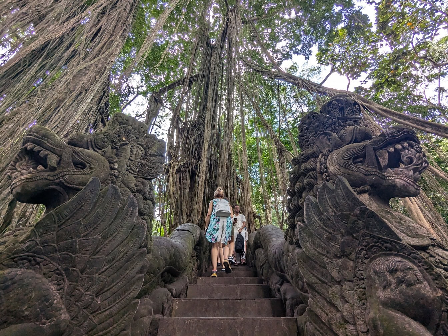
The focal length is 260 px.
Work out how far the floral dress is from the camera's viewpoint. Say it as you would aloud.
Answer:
four hundred seventy-seven centimetres
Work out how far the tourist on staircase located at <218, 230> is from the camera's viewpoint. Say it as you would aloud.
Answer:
four hundred seventy-five centimetres
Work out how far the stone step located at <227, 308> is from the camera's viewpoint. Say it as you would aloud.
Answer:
three hundred twenty-one centimetres
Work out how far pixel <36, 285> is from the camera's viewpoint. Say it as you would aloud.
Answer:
two hundred five centimetres
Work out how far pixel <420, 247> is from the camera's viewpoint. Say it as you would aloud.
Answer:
two hundred fifteen centimetres
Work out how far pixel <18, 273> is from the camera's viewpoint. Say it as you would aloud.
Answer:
two hundred four centimetres
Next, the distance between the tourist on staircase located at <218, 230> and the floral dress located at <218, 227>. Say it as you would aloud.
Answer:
five centimetres
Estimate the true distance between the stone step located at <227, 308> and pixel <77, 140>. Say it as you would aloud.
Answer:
two hundred sixty-one centimetres
